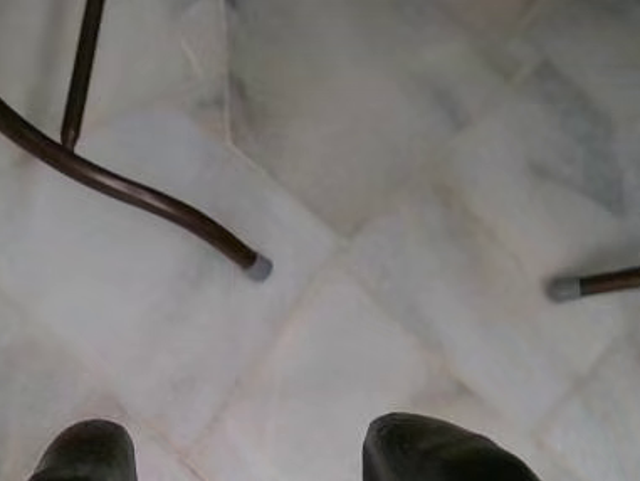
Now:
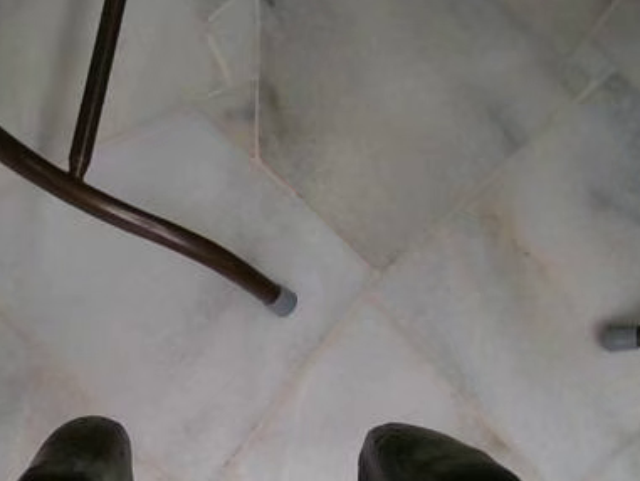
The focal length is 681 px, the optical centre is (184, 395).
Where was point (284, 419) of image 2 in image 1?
[266, 376]
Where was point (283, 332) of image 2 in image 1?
[261, 295]
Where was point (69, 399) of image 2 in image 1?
[63, 366]
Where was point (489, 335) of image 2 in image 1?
[449, 293]
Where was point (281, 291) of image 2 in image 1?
[257, 257]
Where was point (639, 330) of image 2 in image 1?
[581, 281]
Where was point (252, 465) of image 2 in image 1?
[239, 419]
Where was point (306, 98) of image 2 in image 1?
[271, 87]
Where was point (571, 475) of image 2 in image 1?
[532, 416]
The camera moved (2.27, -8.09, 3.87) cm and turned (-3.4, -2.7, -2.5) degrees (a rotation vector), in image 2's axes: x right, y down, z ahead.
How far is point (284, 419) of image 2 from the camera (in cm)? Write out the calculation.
In image 1: (266, 376)
Lens distortion: small
With the camera's turn undone = (266, 376) rotated by (3.4, 2.7, 2.5) degrees = (301, 340)
Shift in y = 340 - 419 = -79 px
Pixels from centre = 340 - 395 = -55 px
Depth = (focal length × move down - pixels from centre × move ahead) / shift = (681 × (-8.09) - (-55) × 3.87) / (-79) = (-5509.29 - (-212.85)) / (-79) = -5296.44 / (-79) = 67.0 cm
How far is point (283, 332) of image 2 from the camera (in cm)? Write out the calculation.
In image 1: (261, 295)
Lens distortion: small
With the camera's turn undone = (261, 295) rotated by (3.4, 2.7, 2.5) degrees = (300, 257)
Shift in y = 257 - 332 = -75 px
Pixels from centre = 257 - 395 = -138 px
Depth = (focal length × move down - pixels from centre × move ahead) / shift = (681 × (-8.09) - (-138) × 3.87) / (-75) = (-5509.29 - (-534.06)) / (-75) = -4975.23 / (-75) = 66.3 cm
